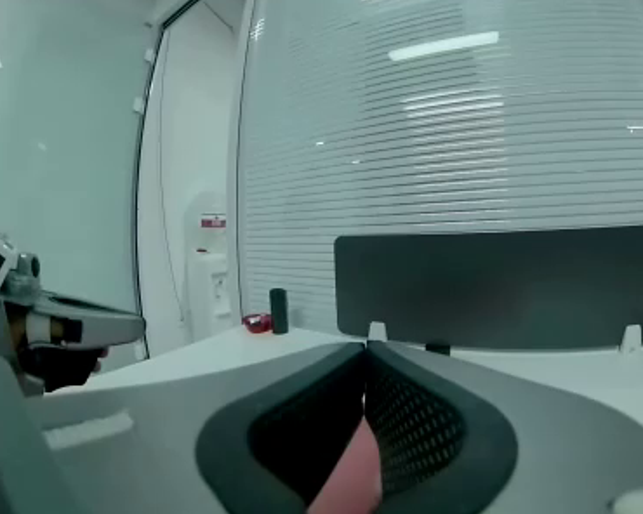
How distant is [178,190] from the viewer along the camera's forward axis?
1.83 metres

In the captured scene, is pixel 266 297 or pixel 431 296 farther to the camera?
pixel 266 297

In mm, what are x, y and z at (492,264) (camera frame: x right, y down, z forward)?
(318, 23, 433)

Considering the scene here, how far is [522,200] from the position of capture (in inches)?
16.36

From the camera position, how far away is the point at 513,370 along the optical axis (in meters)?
0.38

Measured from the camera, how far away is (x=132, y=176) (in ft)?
4.38

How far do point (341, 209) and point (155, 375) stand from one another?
0.54 metres

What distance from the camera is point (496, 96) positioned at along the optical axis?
407 mm

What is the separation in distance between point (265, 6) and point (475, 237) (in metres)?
1.09

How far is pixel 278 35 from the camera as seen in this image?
70.3cm

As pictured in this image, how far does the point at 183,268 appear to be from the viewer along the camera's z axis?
192.8 cm

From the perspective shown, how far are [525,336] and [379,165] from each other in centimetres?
48.0

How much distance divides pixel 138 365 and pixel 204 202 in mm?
1607

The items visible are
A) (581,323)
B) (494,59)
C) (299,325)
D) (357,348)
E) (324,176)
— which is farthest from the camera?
(299,325)

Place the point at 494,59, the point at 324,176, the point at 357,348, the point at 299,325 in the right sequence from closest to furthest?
1. the point at 357,348
2. the point at 494,59
3. the point at 324,176
4. the point at 299,325

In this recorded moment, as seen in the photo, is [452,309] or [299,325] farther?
[299,325]

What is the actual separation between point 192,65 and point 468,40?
2.19 m

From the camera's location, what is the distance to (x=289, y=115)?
27.51 inches

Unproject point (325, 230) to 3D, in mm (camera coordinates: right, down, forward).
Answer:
(10, -68, 668)

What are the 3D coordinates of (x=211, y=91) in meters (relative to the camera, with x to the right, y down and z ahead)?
(-0.974, -1.345, 1.903)

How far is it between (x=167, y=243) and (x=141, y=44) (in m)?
1.33

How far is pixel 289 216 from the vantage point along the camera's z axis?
2.390ft

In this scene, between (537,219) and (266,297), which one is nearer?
(537,219)
